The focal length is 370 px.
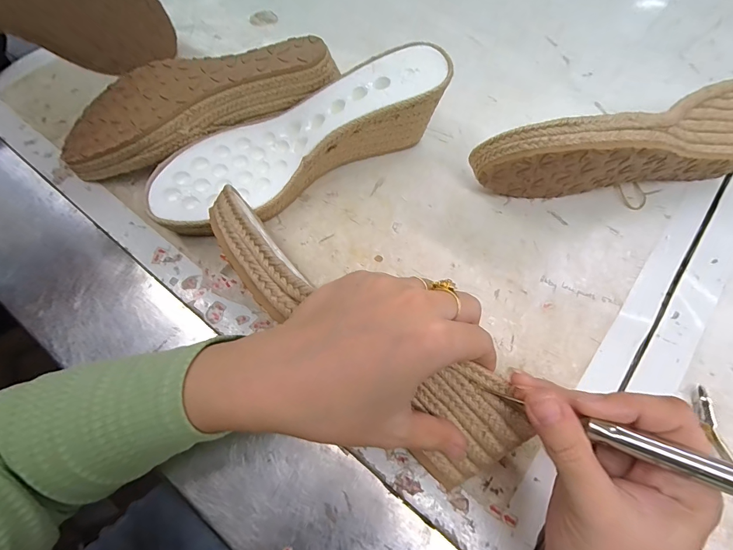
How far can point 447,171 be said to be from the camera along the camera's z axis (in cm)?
33.7

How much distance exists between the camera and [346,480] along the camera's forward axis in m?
0.255

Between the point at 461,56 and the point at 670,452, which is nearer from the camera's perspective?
the point at 670,452

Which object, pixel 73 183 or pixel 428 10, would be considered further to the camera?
pixel 428 10

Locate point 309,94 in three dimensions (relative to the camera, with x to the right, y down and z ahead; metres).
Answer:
(-0.049, -0.154, 0.314)

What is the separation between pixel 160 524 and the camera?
32.4 centimetres

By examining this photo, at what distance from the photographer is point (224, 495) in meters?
0.252

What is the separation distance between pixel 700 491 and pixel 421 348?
0.453ft

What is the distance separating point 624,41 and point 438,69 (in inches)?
10.77

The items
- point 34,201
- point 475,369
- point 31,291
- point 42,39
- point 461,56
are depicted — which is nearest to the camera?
point 475,369

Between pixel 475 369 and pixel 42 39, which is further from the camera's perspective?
pixel 42 39

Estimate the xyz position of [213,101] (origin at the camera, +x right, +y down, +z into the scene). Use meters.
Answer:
(-0.128, -0.145, 0.308)

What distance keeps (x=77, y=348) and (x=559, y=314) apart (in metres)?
0.380

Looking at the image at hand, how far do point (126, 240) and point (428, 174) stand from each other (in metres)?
0.265

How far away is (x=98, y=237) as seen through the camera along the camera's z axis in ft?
1.092

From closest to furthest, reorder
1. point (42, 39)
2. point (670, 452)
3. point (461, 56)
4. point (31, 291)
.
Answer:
point (670, 452) < point (42, 39) < point (31, 291) < point (461, 56)

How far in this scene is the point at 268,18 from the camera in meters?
0.428

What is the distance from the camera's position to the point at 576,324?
28.3cm

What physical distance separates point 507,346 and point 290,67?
10.83 inches

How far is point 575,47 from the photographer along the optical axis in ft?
1.316

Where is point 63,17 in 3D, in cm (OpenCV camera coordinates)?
(-23.3, -19.8, 28.3)

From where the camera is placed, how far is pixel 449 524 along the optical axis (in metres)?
0.234

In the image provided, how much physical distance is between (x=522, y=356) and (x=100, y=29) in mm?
435
